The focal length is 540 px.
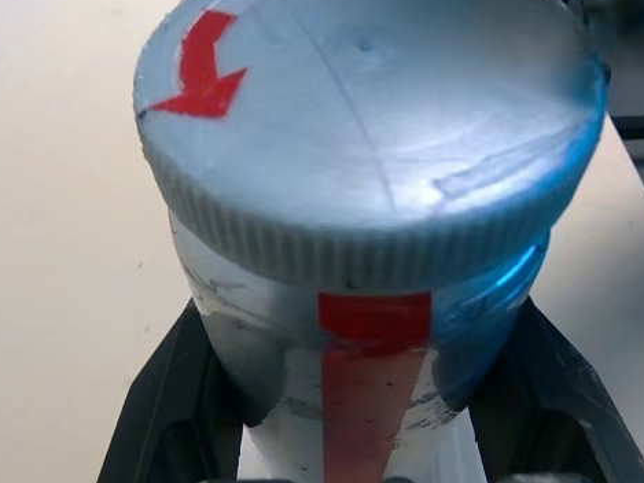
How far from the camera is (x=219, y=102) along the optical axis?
6.5 cm

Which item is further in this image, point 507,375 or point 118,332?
point 118,332

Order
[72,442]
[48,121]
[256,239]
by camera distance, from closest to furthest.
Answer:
1. [256,239]
2. [72,442]
3. [48,121]

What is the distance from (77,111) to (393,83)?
340mm

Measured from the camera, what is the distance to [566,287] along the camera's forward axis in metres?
0.283

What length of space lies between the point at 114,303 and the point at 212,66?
21.3 centimetres

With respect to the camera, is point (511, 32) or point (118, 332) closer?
point (511, 32)

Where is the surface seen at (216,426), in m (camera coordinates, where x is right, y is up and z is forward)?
(-0.017, -0.030, 0.087)

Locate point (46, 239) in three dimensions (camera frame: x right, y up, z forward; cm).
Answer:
(-14.5, 0.1, 28.0)

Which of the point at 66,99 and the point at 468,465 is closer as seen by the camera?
the point at 468,465

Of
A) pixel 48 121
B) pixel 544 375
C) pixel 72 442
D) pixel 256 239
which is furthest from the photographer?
pixel 48 121

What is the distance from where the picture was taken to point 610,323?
0.882ft

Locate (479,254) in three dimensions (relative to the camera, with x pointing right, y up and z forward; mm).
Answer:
(17, -1, 58)

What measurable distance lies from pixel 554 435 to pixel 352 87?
58 millimetres

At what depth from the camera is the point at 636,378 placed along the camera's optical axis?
0.248 metres

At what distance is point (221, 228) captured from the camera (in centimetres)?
6.0

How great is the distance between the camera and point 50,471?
20.0 centimetres

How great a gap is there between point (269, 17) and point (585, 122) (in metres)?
0.041

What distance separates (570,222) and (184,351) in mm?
280

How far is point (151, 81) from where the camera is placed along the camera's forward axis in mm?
68

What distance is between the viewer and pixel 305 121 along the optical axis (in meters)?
0.063

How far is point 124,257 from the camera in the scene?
276mm

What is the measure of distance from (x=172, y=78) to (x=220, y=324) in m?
0.034
